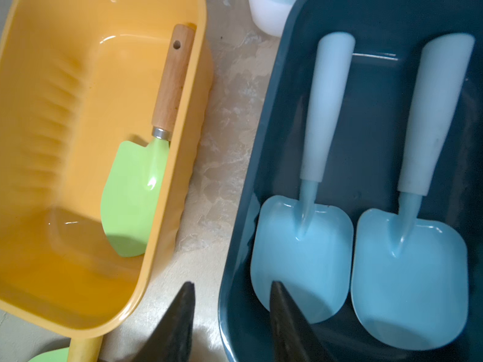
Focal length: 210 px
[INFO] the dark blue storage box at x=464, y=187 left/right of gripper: Right.
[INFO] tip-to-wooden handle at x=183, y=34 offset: Left by 4.1 centimetres; up by 11.3 centimetres; forward by 13.7 centimetres.
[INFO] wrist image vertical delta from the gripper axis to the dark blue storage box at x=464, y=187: Up by 1.6 centimetres.
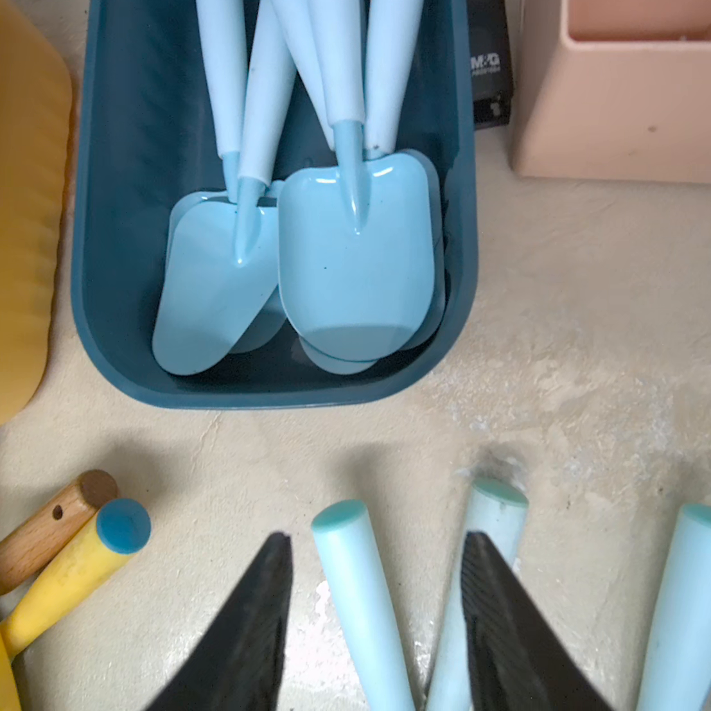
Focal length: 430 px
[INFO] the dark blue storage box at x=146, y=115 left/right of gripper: Left.
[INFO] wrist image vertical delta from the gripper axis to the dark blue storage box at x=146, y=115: Up by 7.8 centimetres.
